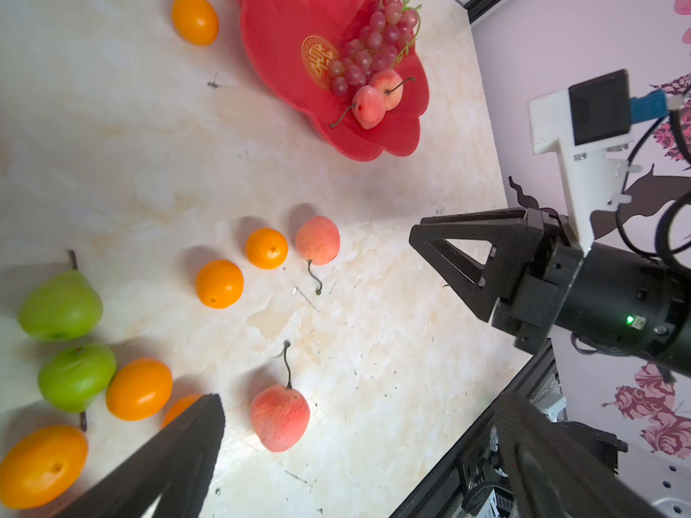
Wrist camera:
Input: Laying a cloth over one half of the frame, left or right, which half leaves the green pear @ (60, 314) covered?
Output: left
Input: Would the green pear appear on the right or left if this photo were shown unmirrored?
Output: left
